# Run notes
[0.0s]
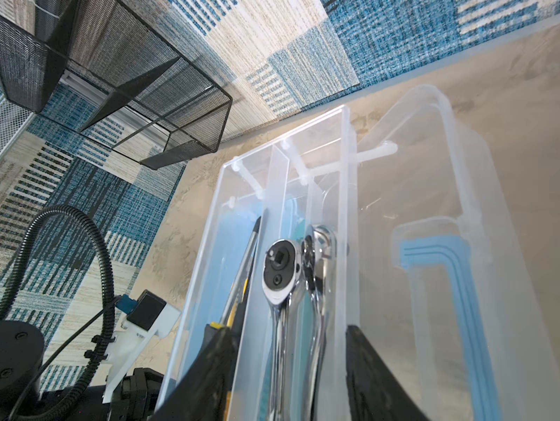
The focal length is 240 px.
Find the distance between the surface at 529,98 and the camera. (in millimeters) 216
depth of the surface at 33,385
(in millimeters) 185
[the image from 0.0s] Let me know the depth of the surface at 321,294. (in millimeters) 108
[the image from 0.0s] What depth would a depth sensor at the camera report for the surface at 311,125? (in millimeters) 165
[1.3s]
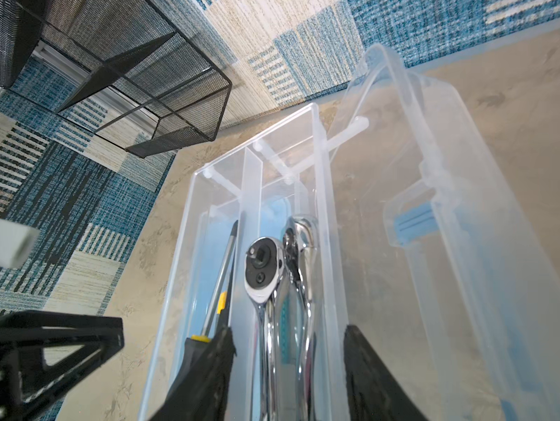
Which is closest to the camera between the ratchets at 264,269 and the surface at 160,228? ratchets at 264,269
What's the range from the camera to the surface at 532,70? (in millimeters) 225
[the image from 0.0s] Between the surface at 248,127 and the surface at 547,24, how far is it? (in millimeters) 516
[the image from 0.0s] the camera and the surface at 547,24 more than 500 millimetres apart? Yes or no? No.
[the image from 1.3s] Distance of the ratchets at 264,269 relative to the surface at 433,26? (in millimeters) 366
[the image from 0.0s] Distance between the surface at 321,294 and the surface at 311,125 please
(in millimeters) 108
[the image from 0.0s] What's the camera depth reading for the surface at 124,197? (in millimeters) 723
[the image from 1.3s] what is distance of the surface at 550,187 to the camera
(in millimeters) 185
